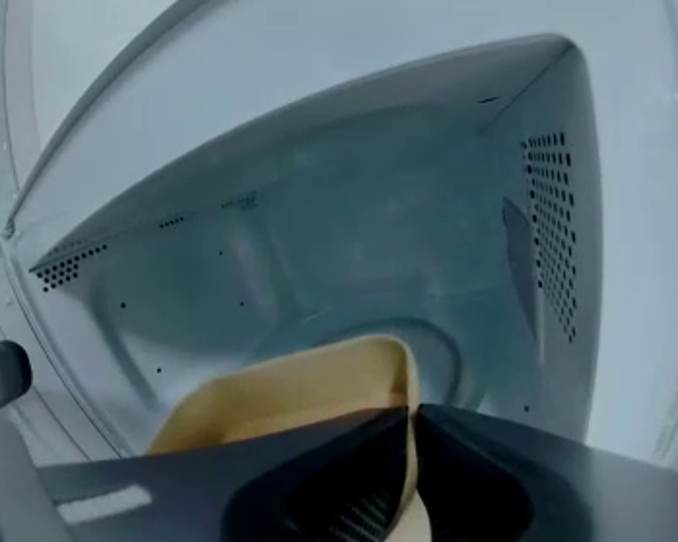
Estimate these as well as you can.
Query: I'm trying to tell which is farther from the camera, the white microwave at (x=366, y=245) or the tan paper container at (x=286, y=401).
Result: The white microwave.
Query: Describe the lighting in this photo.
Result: Dim, with a cool bluish tint.
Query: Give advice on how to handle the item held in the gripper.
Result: Keep it level and grip its rim gently so it doesn't bend or spill.
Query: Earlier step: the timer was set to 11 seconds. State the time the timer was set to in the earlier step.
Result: 11 seconds
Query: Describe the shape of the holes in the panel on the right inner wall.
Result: The holes are small and round.
